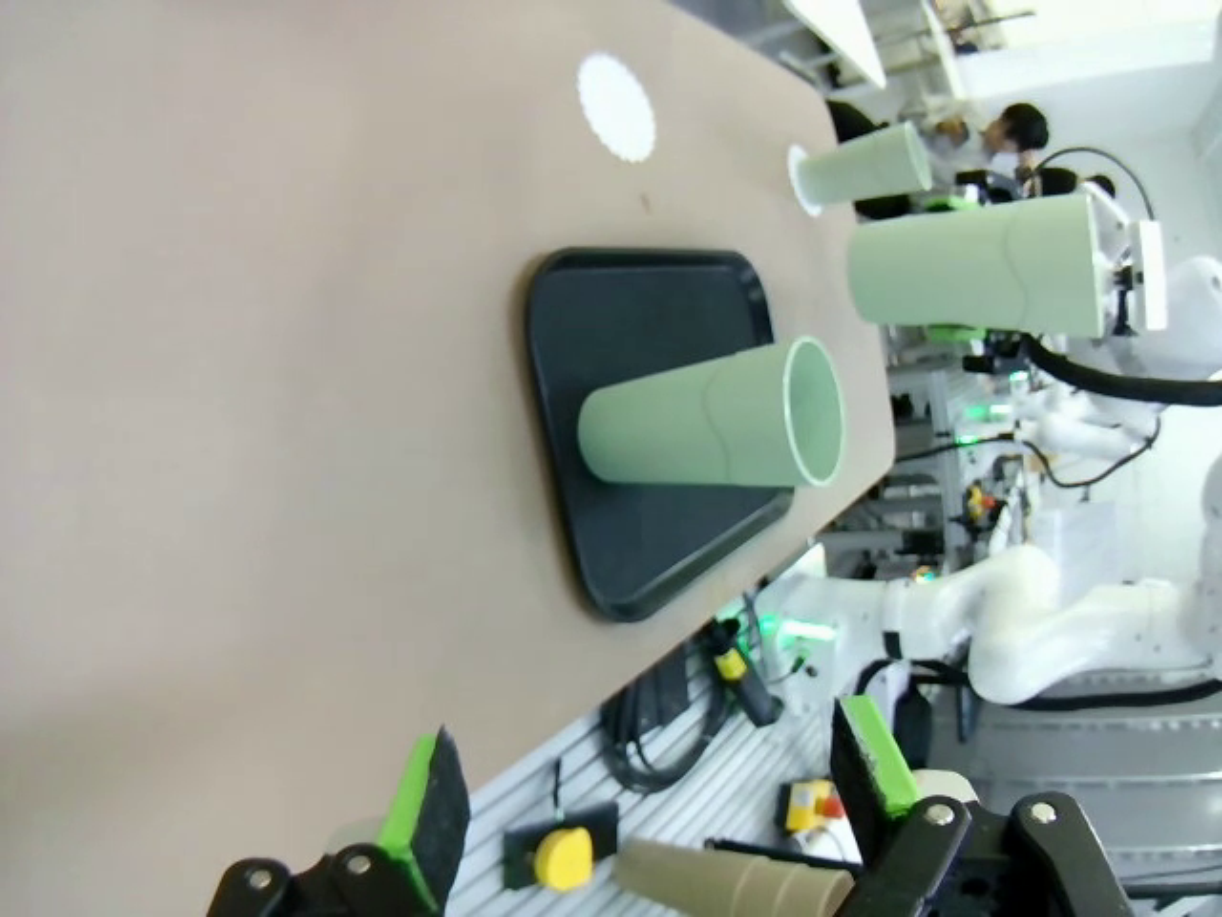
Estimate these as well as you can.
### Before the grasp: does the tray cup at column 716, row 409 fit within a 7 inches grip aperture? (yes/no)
Yes.

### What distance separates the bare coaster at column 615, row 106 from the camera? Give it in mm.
525 millimetres.

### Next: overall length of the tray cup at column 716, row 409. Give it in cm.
17.5 centimetres.

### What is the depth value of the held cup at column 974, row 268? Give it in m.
0.352 metres.

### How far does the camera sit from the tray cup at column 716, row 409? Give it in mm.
385 millimetres.

